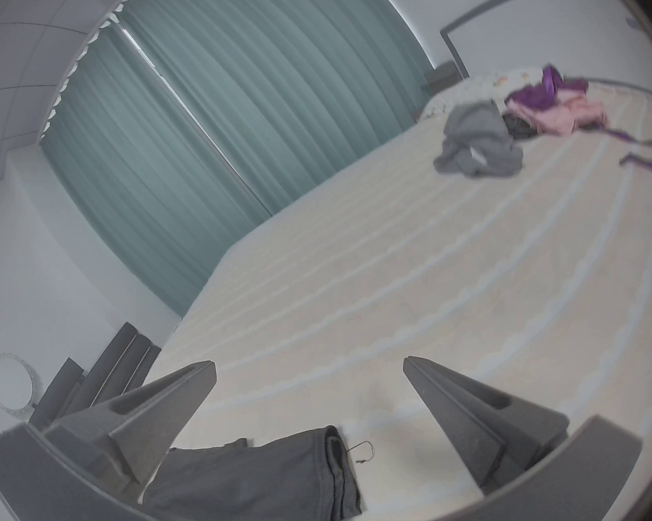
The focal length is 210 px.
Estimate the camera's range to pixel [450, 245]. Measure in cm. 27.4 cm
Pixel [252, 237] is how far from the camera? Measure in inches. 45.0 in
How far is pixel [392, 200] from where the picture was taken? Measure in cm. 47.9 cm
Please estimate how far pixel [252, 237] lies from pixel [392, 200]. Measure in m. 0.885 m
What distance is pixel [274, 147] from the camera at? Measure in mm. 1317 mm
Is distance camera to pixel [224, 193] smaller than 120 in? yes
